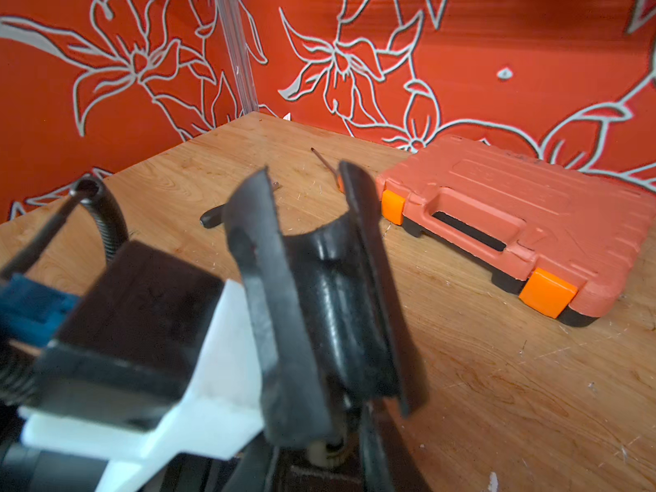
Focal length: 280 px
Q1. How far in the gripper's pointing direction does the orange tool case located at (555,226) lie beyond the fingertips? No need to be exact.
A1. 204 mm

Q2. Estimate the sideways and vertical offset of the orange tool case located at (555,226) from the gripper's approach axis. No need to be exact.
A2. right by 238 mm, down by 30 mm

